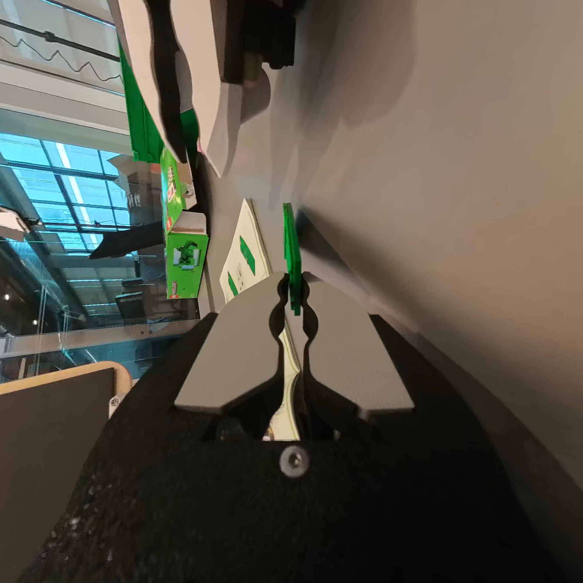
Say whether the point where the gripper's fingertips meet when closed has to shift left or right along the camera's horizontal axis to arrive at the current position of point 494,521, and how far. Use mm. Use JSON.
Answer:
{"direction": "right", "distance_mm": 37}

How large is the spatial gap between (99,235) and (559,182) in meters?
6.012

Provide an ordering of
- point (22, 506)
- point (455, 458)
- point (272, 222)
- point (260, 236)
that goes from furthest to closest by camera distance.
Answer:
point (22, 506)
point (260, 236)
point (272, 222)
point (455, 458)

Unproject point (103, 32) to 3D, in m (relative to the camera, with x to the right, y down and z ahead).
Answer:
(-2.181, -3.009, 2.840)

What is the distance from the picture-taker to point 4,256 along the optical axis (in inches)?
146.76

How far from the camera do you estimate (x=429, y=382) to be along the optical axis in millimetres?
70

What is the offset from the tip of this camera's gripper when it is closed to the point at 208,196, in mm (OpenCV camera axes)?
(-167, -182, 345)

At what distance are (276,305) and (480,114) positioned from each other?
0.323 feet

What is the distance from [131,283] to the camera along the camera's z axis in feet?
15.004

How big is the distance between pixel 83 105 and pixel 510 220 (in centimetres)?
490.9

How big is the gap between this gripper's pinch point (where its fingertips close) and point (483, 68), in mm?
111

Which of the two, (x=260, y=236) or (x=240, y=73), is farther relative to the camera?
(x=260, y=236)

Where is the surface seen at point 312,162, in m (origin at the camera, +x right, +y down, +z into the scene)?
(0.015, -0.090, 0.171)

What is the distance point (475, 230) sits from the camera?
8.7cm

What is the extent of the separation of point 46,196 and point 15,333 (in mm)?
2213

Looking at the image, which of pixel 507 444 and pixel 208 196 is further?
pixel 208 196

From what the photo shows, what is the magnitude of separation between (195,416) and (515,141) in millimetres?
123

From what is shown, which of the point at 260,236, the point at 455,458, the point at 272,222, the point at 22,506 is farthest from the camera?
the point at 22,506

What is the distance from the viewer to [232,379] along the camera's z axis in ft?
0.231

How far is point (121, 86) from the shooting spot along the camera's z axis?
3.271 meters

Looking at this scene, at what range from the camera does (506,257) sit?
0.262ft

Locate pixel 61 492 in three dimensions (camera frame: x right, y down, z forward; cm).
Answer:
(-31.7, 27.6, 33.7)

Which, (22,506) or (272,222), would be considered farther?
(22,506)

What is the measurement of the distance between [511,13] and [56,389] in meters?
0.598

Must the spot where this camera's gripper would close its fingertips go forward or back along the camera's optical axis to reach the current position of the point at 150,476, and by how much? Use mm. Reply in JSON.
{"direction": "back", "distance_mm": 97}

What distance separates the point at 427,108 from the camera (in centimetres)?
9.9

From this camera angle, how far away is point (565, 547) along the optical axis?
0.071 meters
